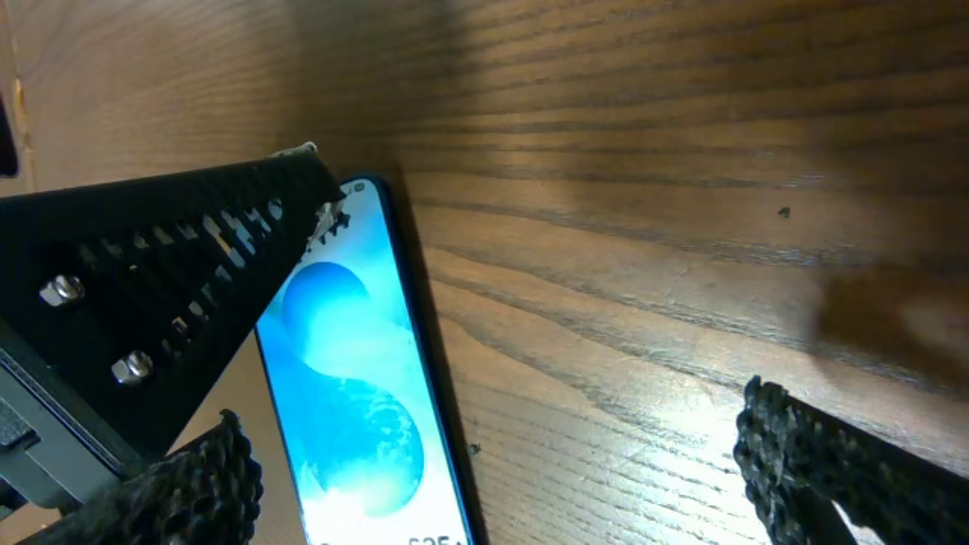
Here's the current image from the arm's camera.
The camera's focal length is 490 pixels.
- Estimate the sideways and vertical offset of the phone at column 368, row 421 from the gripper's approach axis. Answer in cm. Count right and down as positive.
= [-4.7, 7.1]
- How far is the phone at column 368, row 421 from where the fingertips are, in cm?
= 12.1
